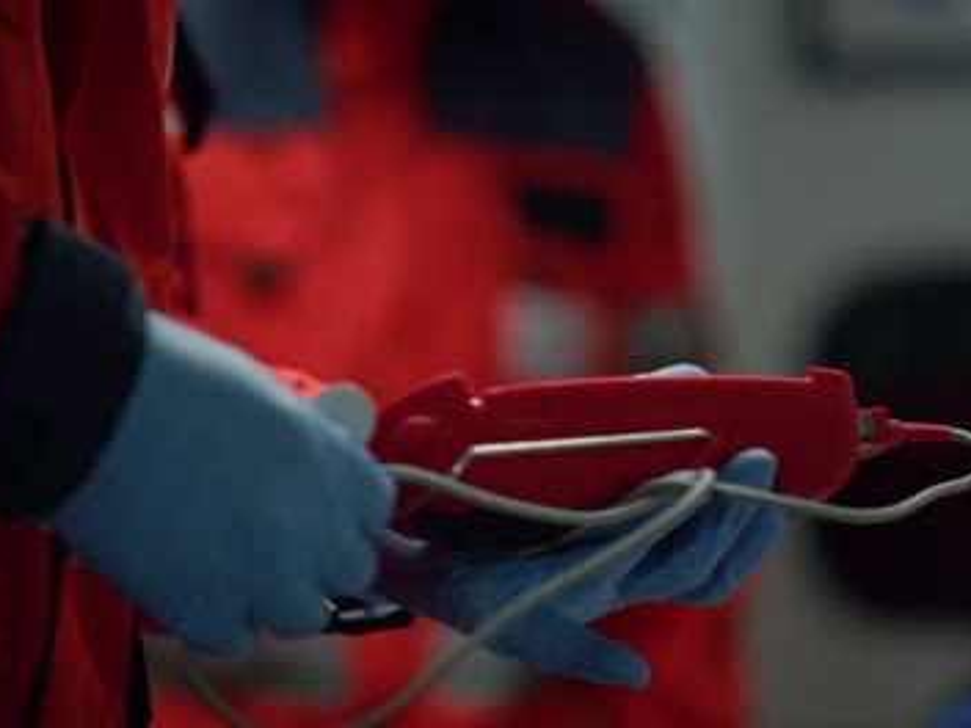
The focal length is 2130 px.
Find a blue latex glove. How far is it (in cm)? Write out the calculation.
Position in the image: (619, 585)
Edge pixels: (379, 594), (782, 530)
Span in pixels = √((782 - 379)² + (594 - 530)²) = 408 px
Actual span ≈ 14.5 cm
Depth = focal length × actual span / span in pixels = 2130 × 14.5 / 408 = 75.7 cm
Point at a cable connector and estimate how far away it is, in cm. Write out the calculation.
Position in the image: (892, 431)
Edge pixels: (859, 431), (950, 434)
Span in pixels = √((950 - 859)² + (434 - 431)²) = 91 px
Actual span ≈ 3.2 cm
Depth = focal length × actual span / span in pixels = 2130 × 3.2 / 91 = 74.9 cm
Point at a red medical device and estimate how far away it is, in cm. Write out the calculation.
Position in the image: (619, 442)
Edge pixels: (382, 459), (950, 431)
Span in pixels = √((950 - 382)² + (459 - 431)²) = 569 px
Actual span ≈ 19.2 cm
Depth = focal length × actual span / span in pixels = 2130 × 19.2 / 569 = 71.9 cm
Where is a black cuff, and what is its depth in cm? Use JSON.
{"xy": [45, 381], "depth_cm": 62.6}
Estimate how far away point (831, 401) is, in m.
0.735
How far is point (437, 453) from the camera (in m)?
0.703
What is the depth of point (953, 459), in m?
0.801
